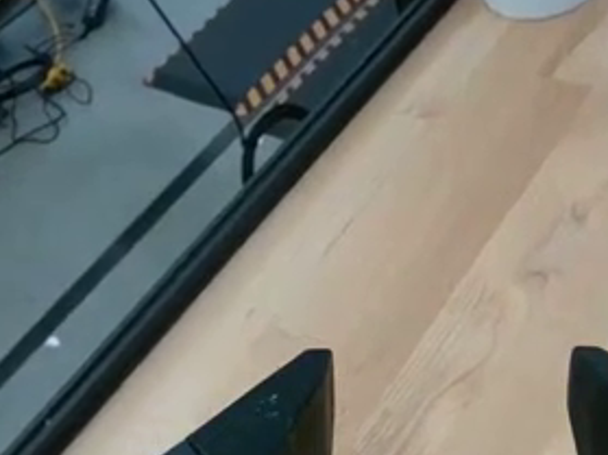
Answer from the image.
depth of the spot at 68,286: 1.87 meters
farther from camera (the spot at 358,388 vs the spot at 513,162): The spot at 513,162
which farther the spot at 151,192 vs the spot at 40,88: The spot at 40,88
the spot at 42,173 depth (from camera): 2.24 meters
